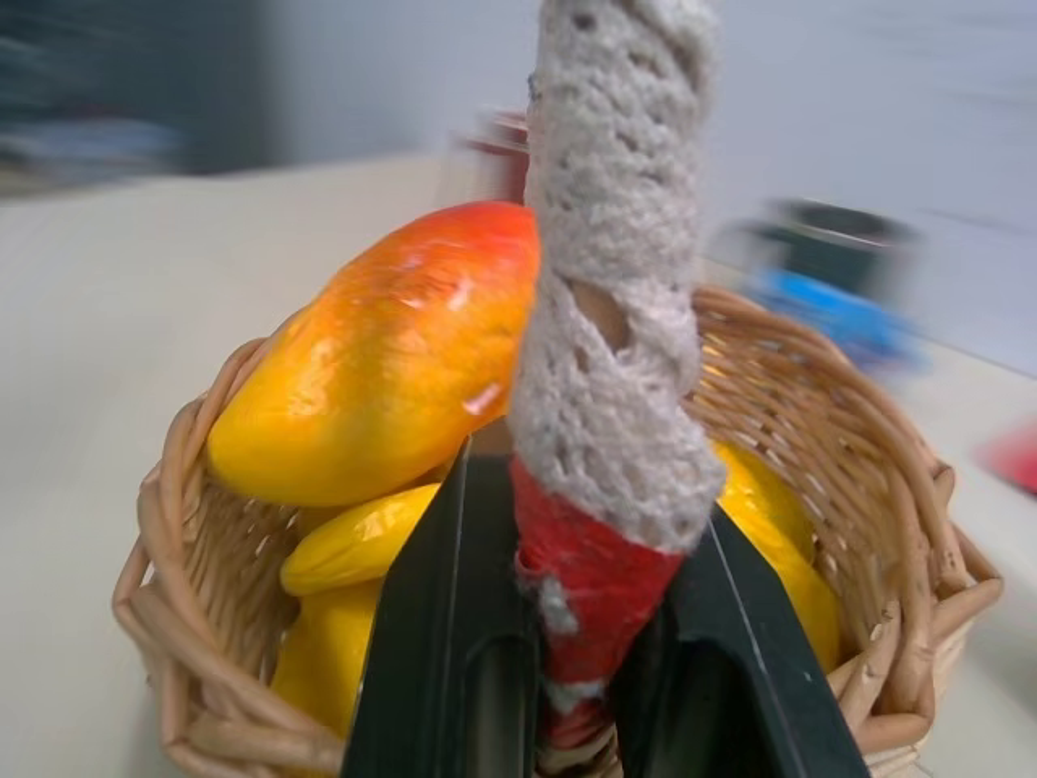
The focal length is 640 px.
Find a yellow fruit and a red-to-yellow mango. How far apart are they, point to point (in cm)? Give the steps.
Yellow fruit: pixel (354, 547), depth ≈ 13.9 cm
Red-to-yellow mango: pixel (368, 389), depth ≈ 14.3 cm
Gap across the image ≈ 3.4 cm
Depth gap = 14.3 − 13.9 = 0.4 cm
Total distance = √(gap across the image² + depth gap²) = √(3.4² + 0.4²) = 3.4 cm
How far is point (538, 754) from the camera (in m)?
0.066
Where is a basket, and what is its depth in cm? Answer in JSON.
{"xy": [880, 478], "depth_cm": 17.1}
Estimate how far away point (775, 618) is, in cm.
6.0
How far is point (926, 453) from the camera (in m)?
0.169
